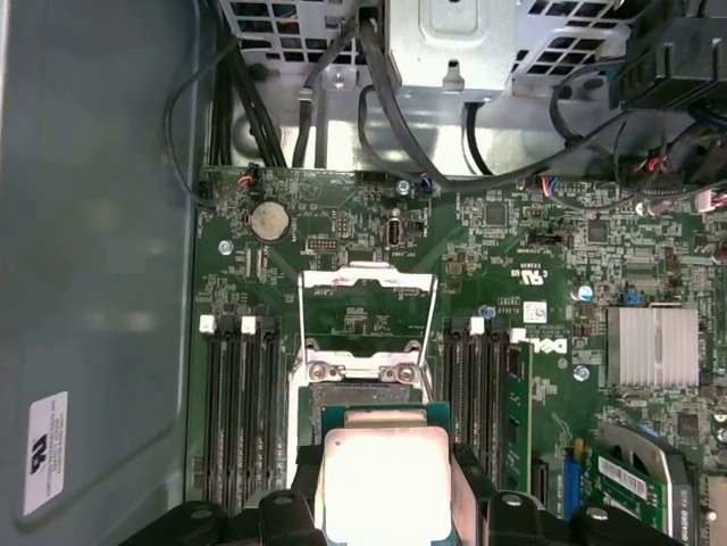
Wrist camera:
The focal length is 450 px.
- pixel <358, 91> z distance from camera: 26.3 centimeters
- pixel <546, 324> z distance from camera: 24.6 centimeters
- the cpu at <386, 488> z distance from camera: 14.7 centimeters
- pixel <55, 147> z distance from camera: 12.5 centimeters
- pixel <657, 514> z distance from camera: 17.6 centimeters
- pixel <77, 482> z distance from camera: 14.2 centimeters
